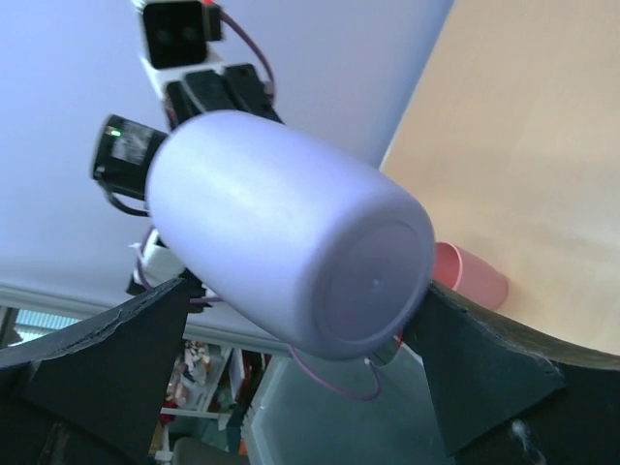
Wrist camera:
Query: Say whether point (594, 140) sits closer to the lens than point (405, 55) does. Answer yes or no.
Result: yes
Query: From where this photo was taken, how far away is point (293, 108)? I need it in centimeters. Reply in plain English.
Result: It's 75.6 centimetres away.
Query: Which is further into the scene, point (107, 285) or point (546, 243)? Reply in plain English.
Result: Point (107, 285) is the more distant one.
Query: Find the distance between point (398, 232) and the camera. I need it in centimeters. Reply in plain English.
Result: Estimated at 10.8 centimetres.
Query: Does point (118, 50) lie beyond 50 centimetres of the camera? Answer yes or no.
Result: yes
